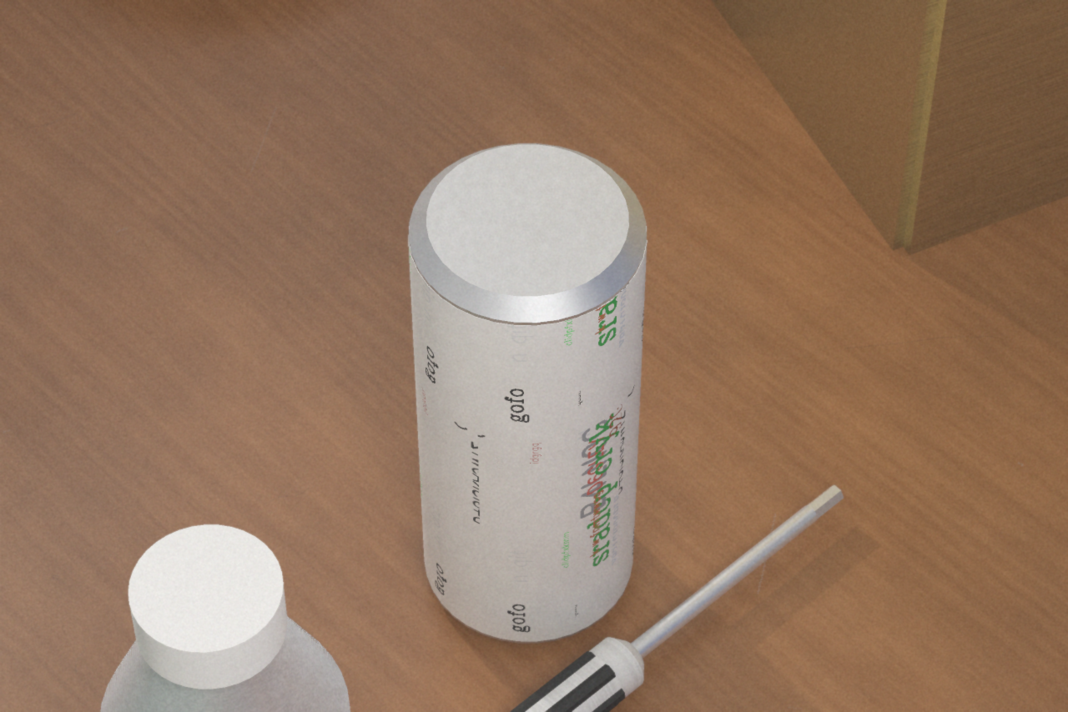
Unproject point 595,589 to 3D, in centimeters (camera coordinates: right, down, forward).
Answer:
(1.5, 5.8, 74.9)

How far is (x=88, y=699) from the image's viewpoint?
29.58 inches

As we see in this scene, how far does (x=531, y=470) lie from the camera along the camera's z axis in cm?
70.1

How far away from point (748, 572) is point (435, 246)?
0.147m

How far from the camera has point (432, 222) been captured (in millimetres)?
672

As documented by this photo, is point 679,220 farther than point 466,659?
Yes

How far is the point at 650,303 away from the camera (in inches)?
32.73

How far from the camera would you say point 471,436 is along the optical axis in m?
0.696

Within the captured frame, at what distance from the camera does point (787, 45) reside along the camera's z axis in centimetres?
86.3

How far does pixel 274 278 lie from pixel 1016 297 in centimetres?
20.4

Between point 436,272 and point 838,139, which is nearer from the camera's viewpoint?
point 436,272

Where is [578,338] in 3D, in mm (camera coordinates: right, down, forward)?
(10, -4, 667)

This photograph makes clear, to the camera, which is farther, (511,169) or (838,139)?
(838,139)

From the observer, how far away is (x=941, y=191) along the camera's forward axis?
82.6 cm

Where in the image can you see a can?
(527, 387)

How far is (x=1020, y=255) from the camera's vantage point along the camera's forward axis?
2.763 ft

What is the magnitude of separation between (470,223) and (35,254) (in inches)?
8.32

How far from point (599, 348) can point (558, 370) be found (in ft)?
0.034
